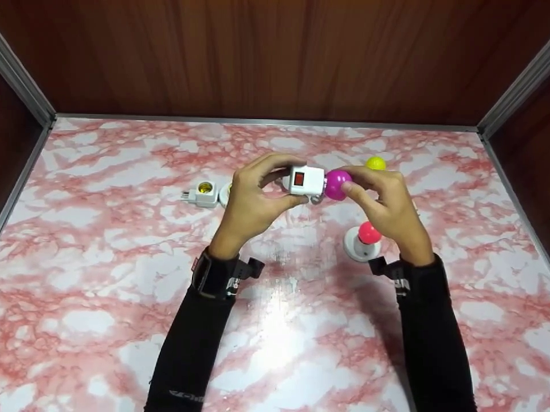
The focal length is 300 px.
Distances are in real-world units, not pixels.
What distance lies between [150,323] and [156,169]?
33.7 cm

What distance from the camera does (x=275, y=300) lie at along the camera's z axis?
554mm

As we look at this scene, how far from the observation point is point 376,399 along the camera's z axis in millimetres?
483

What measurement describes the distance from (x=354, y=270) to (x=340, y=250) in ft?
0.154

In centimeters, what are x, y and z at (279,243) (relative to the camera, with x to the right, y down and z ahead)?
(1.0, 7.6, 61.7)

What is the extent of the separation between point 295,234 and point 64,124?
0.625 meters

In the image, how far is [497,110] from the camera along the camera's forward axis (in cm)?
81.5

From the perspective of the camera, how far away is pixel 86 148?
0.708 metres

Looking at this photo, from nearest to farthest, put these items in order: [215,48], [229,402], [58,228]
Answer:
[229,402] → [58,228] → [215,48]

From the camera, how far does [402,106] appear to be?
81.6cm

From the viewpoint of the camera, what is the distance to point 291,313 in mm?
546

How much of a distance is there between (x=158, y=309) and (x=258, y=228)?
276 millimetres

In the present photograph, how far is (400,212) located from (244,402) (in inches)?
14.75

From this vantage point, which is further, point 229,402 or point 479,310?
point 479,310

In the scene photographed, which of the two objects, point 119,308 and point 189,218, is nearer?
point 119,308

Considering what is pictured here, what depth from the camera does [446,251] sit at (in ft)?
2.077

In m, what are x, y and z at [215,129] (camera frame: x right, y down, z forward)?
(-0.152, -0.193, 0.768)

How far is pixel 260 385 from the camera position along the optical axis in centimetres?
48.2

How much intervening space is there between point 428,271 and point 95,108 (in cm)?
84.0

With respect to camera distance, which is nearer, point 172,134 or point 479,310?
point 479,310

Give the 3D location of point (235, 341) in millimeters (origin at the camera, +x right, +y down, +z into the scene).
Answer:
(-68, 231, 513)

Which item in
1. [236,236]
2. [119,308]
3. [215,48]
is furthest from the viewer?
[215,48]

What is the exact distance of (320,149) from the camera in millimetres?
760
